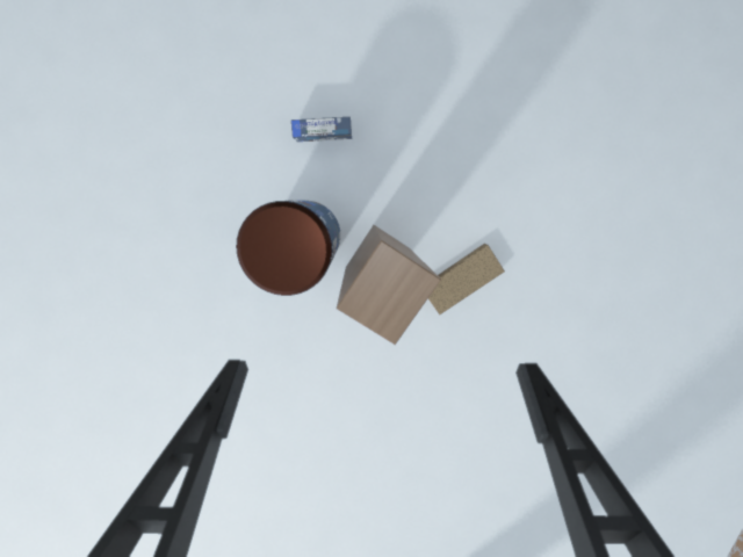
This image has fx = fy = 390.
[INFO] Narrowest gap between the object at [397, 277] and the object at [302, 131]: 0.082 m
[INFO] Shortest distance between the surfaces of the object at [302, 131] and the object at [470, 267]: 0.156 m
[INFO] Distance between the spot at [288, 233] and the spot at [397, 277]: 0.082 m
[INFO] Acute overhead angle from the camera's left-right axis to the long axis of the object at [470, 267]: 35 degrees
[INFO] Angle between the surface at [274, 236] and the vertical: 90 degrees
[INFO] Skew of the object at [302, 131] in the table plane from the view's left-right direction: 3 degrees
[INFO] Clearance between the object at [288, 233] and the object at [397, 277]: 0.016 m
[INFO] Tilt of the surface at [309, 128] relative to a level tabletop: 0 degrees
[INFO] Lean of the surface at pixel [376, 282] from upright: 90 degrees
